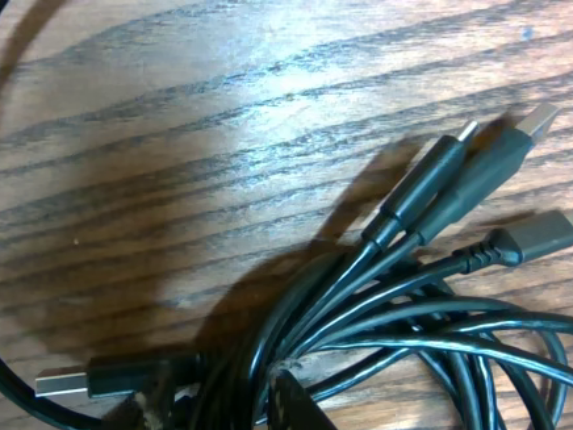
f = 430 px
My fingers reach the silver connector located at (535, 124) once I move 8.7 cm to the right, 4.9 cm up and 5.0 cm forward.
